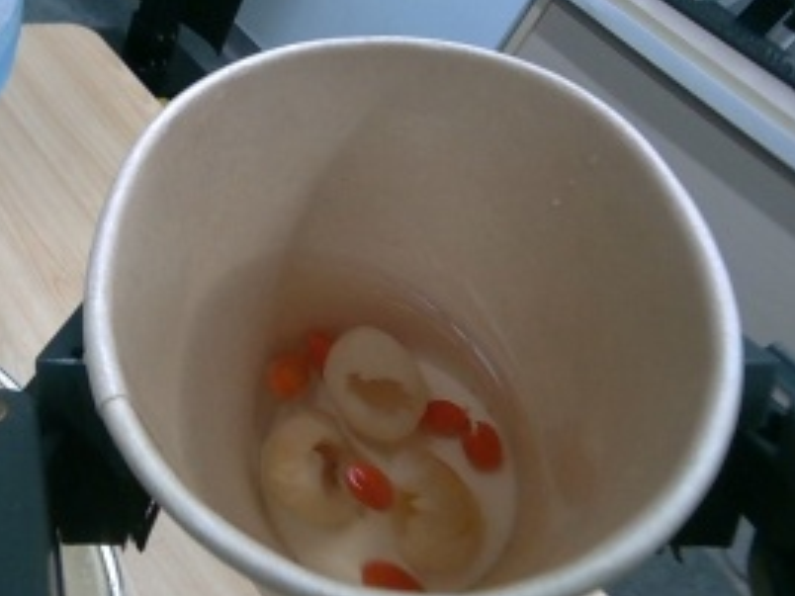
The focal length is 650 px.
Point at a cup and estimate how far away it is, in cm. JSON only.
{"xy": [404, 321], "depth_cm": 14.5}
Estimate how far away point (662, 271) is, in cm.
8.1
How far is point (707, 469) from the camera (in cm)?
6.2
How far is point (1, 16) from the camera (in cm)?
27.9
